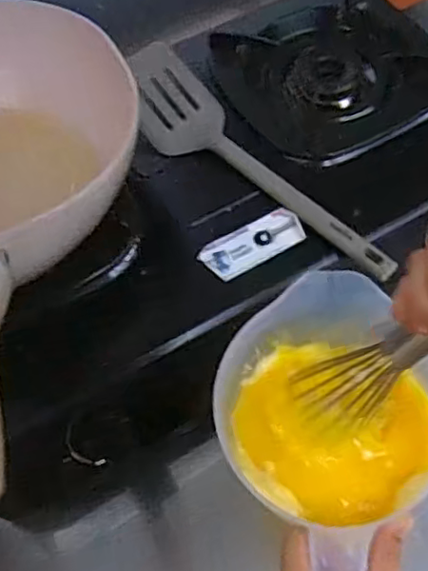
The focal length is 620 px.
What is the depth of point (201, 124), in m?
0.52
